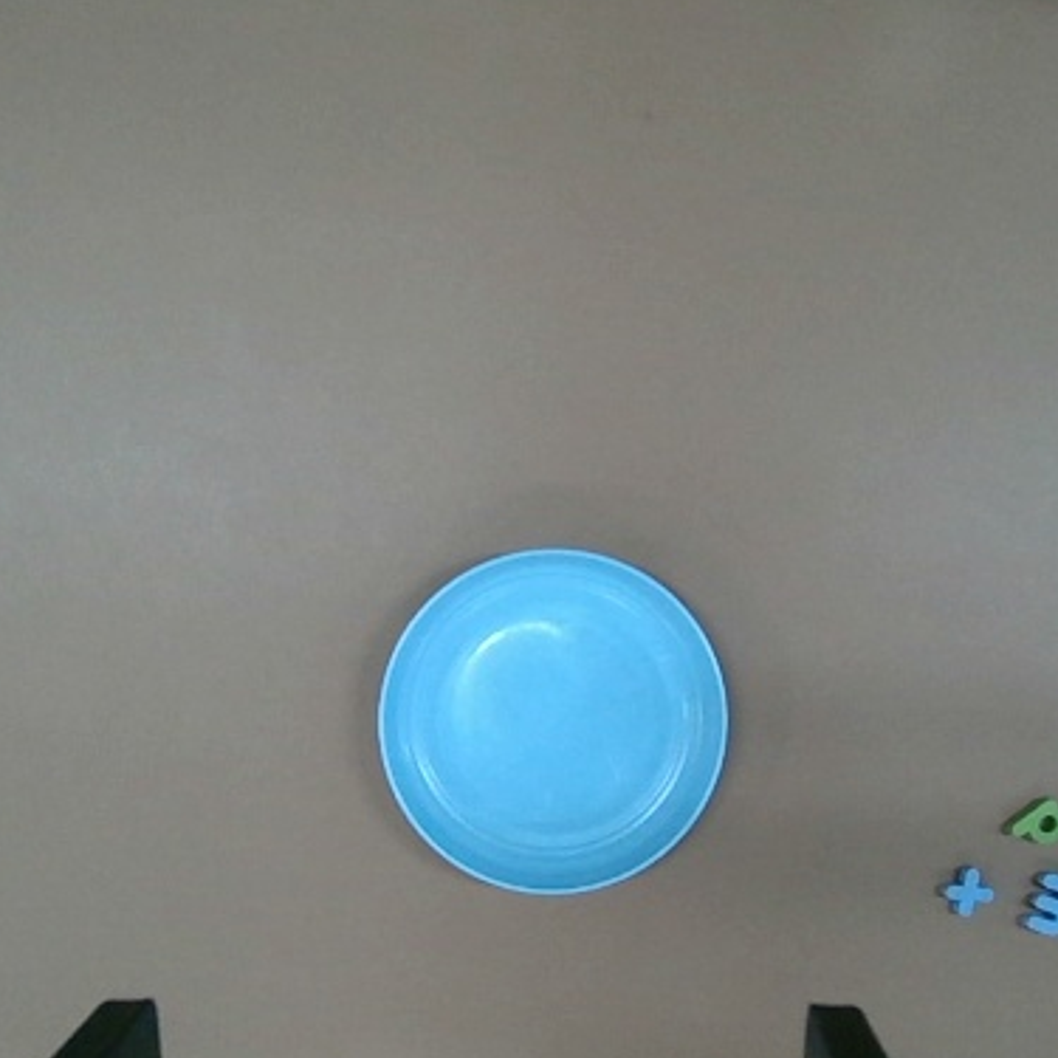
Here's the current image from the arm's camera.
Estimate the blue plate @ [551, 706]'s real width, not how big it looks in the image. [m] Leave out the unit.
0.201

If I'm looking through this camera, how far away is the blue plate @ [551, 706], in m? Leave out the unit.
0.648

